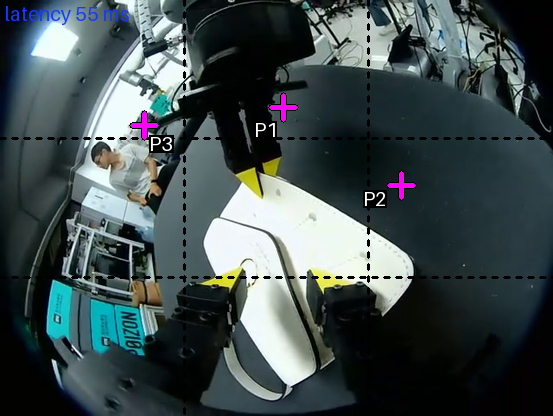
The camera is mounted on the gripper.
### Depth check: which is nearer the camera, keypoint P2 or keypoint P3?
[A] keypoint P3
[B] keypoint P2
B

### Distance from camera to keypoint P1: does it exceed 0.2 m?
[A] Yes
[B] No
A

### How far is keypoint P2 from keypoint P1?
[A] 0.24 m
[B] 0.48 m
A

